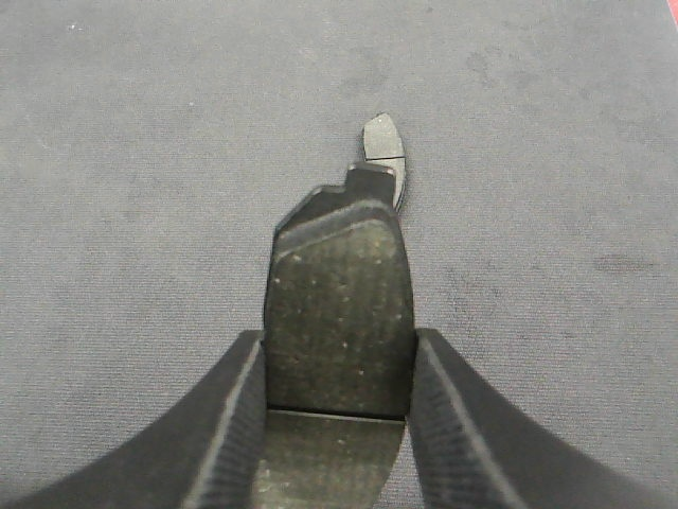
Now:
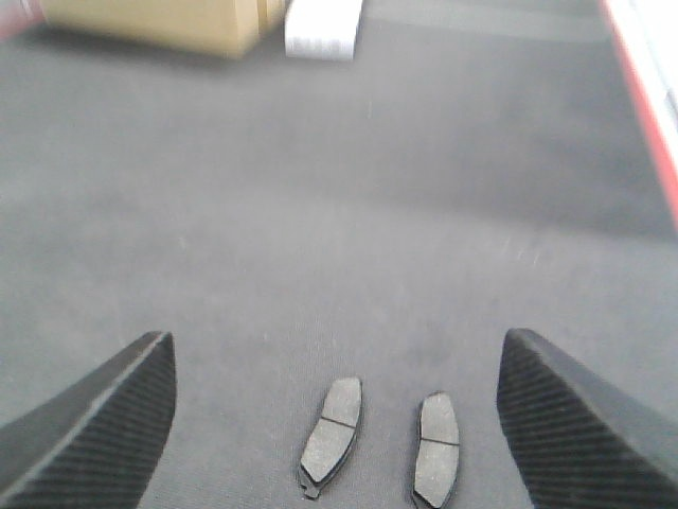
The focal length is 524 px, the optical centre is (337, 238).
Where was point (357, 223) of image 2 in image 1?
out of view
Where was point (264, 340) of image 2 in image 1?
[190, 107]
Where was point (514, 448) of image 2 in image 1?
on the gripper
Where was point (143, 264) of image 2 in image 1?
[37, 58]
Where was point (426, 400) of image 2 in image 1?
[367, 124]
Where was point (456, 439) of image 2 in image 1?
[400, 152]
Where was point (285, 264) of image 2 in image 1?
[194, 23]
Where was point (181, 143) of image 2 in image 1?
out of view
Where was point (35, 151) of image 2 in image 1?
out of view
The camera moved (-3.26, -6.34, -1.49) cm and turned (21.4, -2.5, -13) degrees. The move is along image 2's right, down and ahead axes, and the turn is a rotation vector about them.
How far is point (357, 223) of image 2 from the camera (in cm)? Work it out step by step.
In image 1: out of view, so can't triangulate
Estimated depth ≈ 68.2 cm
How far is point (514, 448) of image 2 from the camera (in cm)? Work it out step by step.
In image 1: it moves with the camera, so can't triangulate
Estimated depth ≈ 11.6 cm
